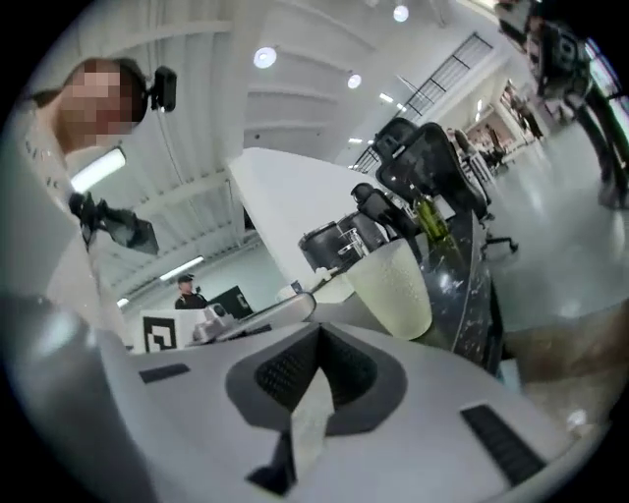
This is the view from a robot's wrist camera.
the point at (423, 245) or the point at (400, 133) nearer camera	The point at (423, 245)
the point at (403, 287) or the point at (409, 161) nearer camera	The point at (403, 287)
the point at (341, 272) or the point at (242, 314) nearer camera	The point at (341, 272)
estimated depth of the point at (423, 139)	0.583 m
the point at (400, 133)–the point at (423, 139) distance	0.134 m
3D dist the point at (403, 287) to the point at (341, 272)	0.704 m
spatial distance the point at (423, 245) to the point at (409, 161)	0.624 m
